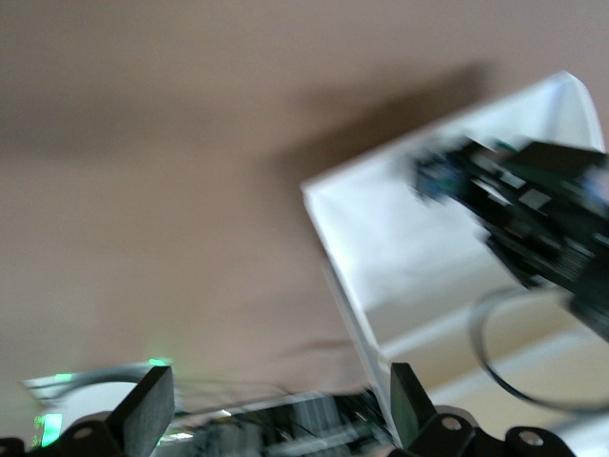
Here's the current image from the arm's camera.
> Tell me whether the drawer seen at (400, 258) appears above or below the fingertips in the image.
Above
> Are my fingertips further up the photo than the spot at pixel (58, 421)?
Yes
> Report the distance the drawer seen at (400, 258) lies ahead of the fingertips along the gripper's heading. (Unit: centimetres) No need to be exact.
30 centimetres
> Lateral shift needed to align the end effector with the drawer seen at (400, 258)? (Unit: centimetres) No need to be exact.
Right 13 centimetres
